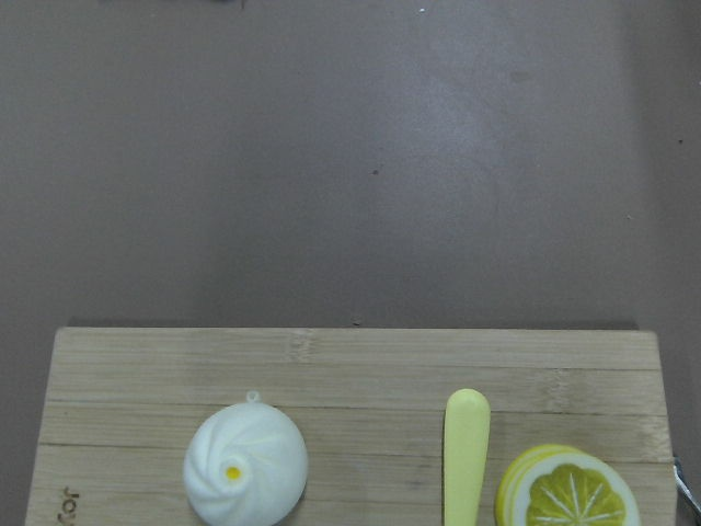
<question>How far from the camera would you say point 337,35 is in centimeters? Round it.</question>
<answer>The depth is 35 centimeters.</answer>
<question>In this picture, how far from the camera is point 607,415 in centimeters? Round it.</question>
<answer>I'd estimate 25 centimeters.</answer>
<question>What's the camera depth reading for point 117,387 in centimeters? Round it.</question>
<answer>The depth is 28 centimeters.</answer>
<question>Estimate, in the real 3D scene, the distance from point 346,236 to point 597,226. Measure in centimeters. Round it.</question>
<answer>roughly 15 centimeters</answer>
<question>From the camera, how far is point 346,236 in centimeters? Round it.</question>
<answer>31 centimeters or so.</answer>
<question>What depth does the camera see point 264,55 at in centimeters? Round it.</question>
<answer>About 35 centimeters.</answer>
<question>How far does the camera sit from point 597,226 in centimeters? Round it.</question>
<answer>30 centimeters from the camera.</answer>
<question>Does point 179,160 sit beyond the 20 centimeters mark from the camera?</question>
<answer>Yes.</answer>
